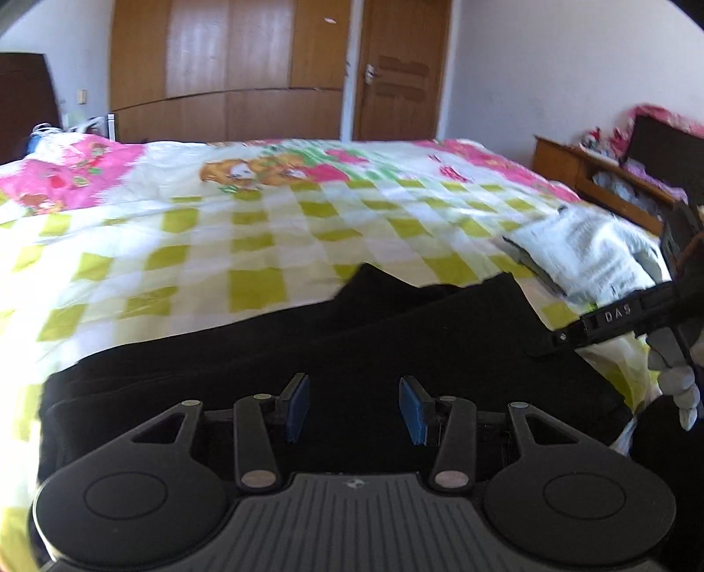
Operator: Along the viewing direction, how far away is the spot at pixel column 339, row 128 in metres? Reply in plain English.
Robot: Looks like 2.18 m.
Operator: Which one is more in the foreground, the spot at pixel column 348, row 37 or the spot at pixel column 215, row 154? Reply in plain English.
Robot: The spot at pixel column 215, row 154 is closer to the camera.
Operator: The spot at pixel column 485, row 137 or the spot at pixel column 434, row 144: which one is farther away from the camera? Reply in plain English.
Robot: The spot at pixel column 485, row 137 is more distant.
Operator: What's the camera's distance to the spot at pixel column 536, row 180 in metres? Reply in plain English.
Robot: I'd say 0.98 m.
